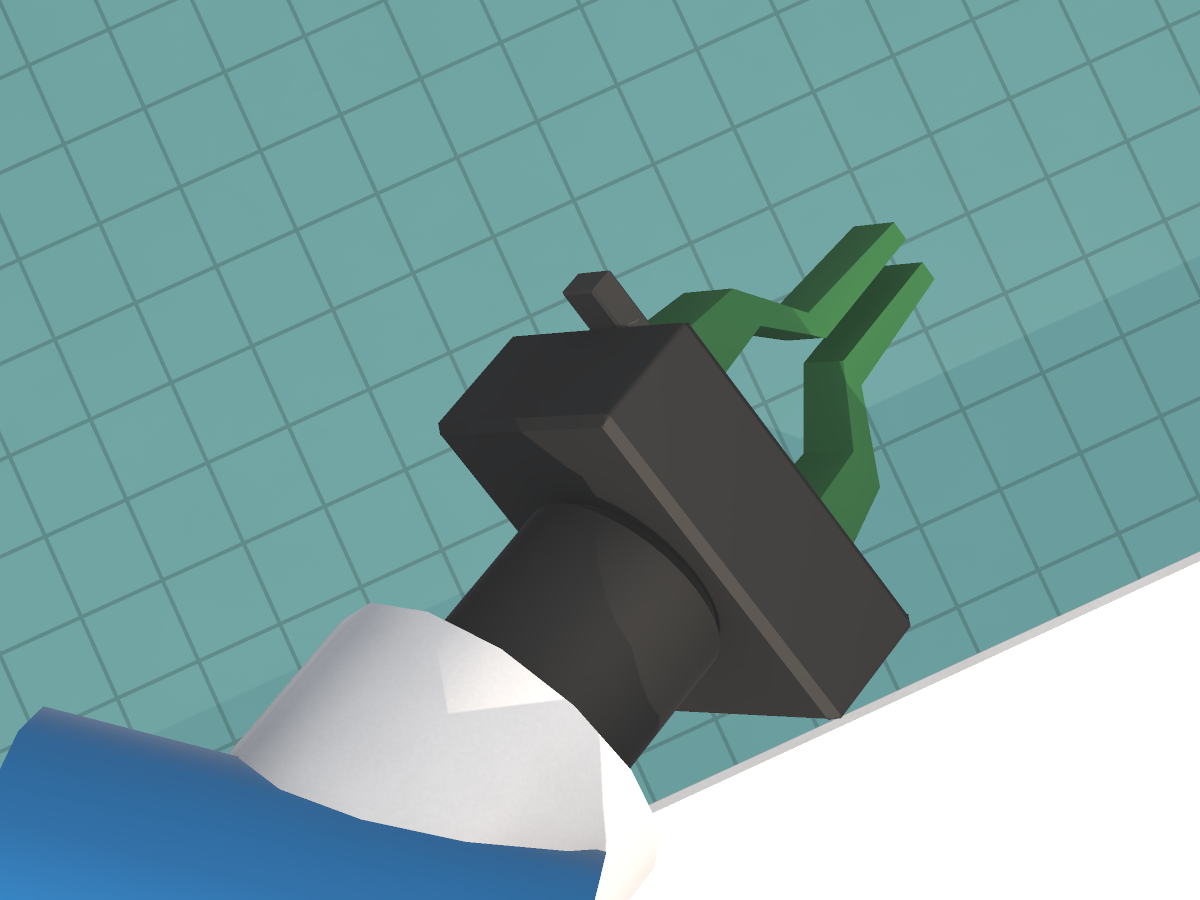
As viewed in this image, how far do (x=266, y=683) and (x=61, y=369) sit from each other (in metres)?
0.155

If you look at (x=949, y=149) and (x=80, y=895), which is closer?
(x=80, y=895)

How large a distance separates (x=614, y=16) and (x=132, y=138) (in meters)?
0.206

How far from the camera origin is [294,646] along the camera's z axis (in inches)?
61.15

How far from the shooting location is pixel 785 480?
67.8 centimetres

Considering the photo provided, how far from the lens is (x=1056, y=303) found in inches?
61.67

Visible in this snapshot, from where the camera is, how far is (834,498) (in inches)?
27.87

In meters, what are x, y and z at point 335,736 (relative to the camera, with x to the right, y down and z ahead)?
(-0.044, 0.048, 0.634)

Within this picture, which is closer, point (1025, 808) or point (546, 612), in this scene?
point (546, 612)

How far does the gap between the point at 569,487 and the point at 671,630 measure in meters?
0.033

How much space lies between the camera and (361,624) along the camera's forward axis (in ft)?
2.151

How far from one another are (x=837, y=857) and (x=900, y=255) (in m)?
0.730

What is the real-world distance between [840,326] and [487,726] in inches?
5.18

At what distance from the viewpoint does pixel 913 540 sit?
1.557m

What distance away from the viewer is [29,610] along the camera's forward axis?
1.555 m

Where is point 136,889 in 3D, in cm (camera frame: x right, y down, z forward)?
(-7.4, 7.0, 60.3)

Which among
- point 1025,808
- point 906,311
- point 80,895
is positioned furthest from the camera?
point 1025,808

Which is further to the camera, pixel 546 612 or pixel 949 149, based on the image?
pixel 949 149

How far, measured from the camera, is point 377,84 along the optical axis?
5.168ft

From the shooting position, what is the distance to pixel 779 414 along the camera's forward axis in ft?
5.125

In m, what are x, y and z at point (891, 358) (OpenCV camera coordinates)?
(0.120, -0.038, 1.564)

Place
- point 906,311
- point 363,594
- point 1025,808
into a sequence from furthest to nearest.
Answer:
point 363,594 → point 1025,808 → point 906,311

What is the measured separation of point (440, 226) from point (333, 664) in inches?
36.55
